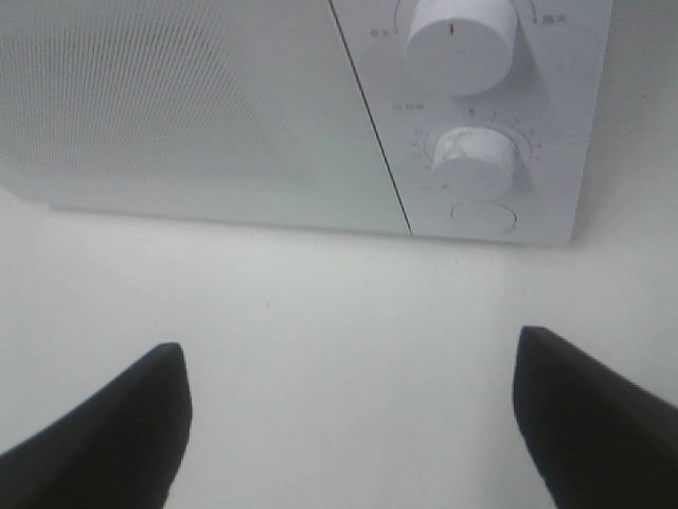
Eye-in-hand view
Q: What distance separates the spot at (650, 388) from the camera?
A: Roughly 286 millimetres from the viewpoint.
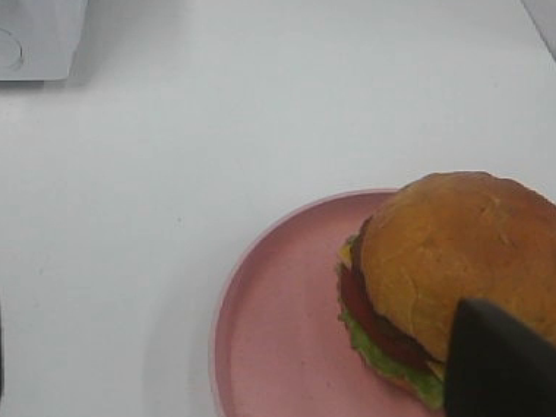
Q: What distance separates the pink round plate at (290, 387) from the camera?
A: Roughly 372 millimetres from the viewpoint.
